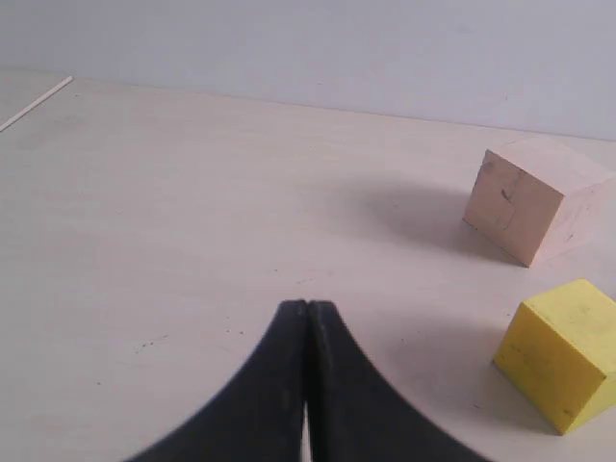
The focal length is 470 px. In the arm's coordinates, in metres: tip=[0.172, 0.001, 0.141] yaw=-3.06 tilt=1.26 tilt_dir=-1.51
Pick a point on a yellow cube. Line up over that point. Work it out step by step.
Yellow cube: at (564, 351)
Spot straight below the gripper: below the picture
Error right in the picture ≈ 0.155 m
Error up in the picture ≈ 0.089 m
Picture right, in the arm's axes = (cos(yaw), sin(yaw)) = (cos(-3.06), sin(-3.06)) = (-0.997, -0.082)
Picture up, in the arm's axes = (-sin(yaw), cos(yaw)) = (0.082, -0.997)
Move = error right · picture right + error up · picture up = 0.155 · (-0.997, -0.082) + 0.089 · (0.082, -0.997) = (-0.147, -0.101) m
New position = tip + move = (0.172, 0.001) + (-0.147, -0.101) = (0.025, -0.100) m
Distance to move = √((-0.147)² + (-0.101)²) = 0.178 m
Lined up before moving (within 0.02 m)? 0.178 ≥ 0.02, so no
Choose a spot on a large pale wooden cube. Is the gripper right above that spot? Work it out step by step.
Large pale wooden cube: at (534, 198)
Spot straight below the gripper: below the picture
Error right in the picture ≈ 0.195 m
Error up in the picture ≈ 0.238 m
Picture right, in the arm's axes = (cos(yaw), sin(yaw)) = (cos(-3.06), sin(-3.06)) = (-0.997, -0.082)
Picture up, in the arm's axes = (-sin(yaw), cos(yaw)) = (0.082, -0.997)
Move = error right · picture right + error up · picture up = 0.195 · (-0.997, -0.082) + 0.238 · (0.082, -0.997) = (-0.175, -0.253) m
New position = tip + move = (0.172, 0.001) + (-0.175, -0.253) = (-0.003, -0.252) m
Distance to move = √((-0.175)² + (-0.253)²) = 0.308 m
Lined up (within 0.02 m)? 0.308 ≥ 0.02, so no
